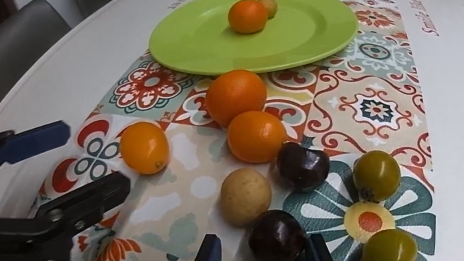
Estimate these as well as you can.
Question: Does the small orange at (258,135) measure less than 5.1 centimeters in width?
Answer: Yes.

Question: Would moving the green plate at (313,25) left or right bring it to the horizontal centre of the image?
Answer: Left.

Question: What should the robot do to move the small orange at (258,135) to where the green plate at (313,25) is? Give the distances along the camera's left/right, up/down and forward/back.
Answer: Right 5.6 centimeters, up 13.3 centimeters and forward 10.4 centimeters.

